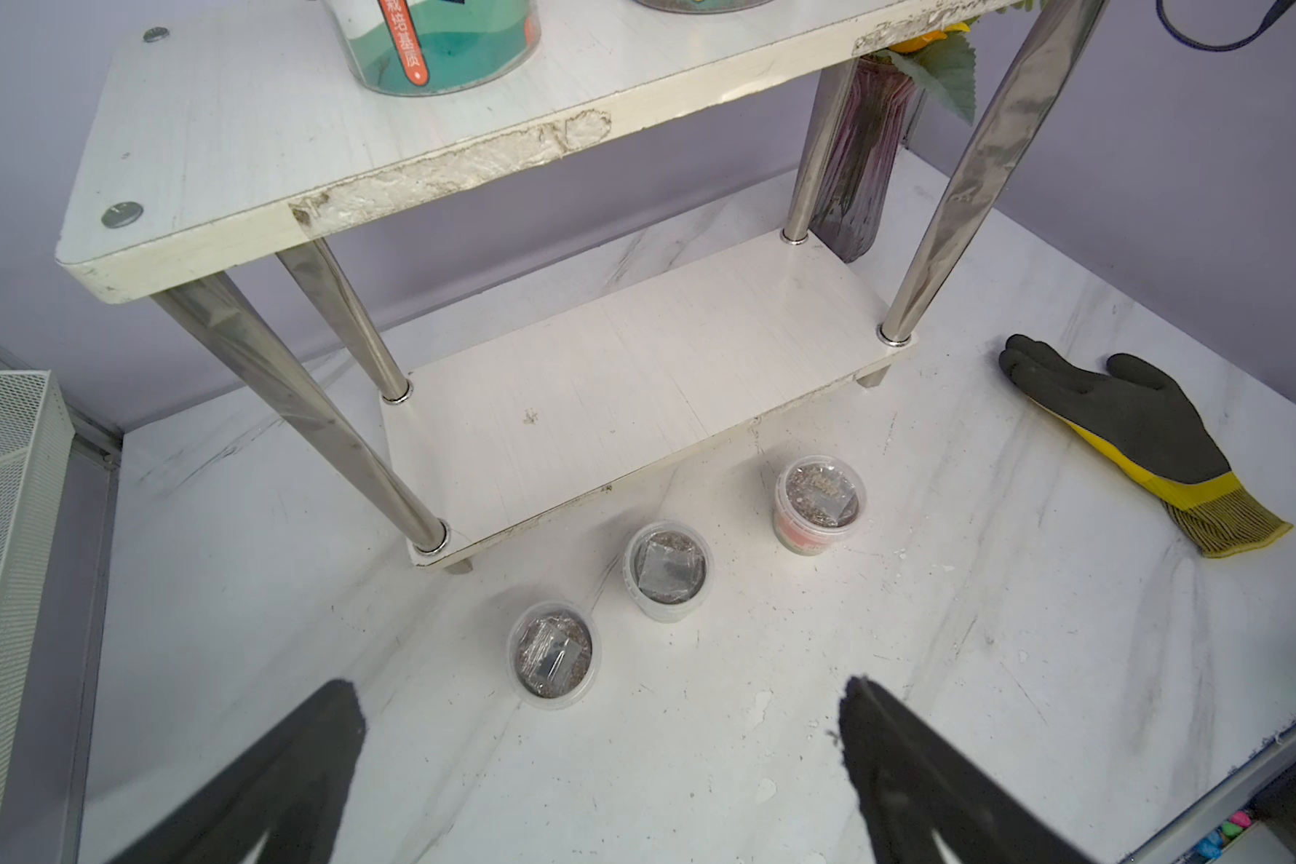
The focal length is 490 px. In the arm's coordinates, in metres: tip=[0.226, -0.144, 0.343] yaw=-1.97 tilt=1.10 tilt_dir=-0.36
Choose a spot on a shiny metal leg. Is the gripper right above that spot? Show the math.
Shiny metal leg: at (1056, 41)
Where the gripper would land: (640, 787)
Error right in the image ~ 0.257 m
Error up in the image ~ 0.317 m
Image right, in the arm's axes = (cos(yaw), sin(yaw)) = (cos(-1.97), sin(-1.97)) = (-0.389, -0.921)
Image up, in the arm's axes = (-sin(yaw), cos(yaw)) = (0.921, -0.389)
Move = error right * image right + error up * image up = 0.257 * (-0.389, -0.921) + 0.317 * (0.921, -0.389) = (0.192, -0.360) m
New position = tip + move = (0.226, -0.144) + (0.192, -0.360) = (0.418, -0.504) m
Distance to move = sqrt(0.192**2 + (-0.360)**2) = 0.408 m
Lined up (within 0.02 m)? 0.408 >= 0.02, so no
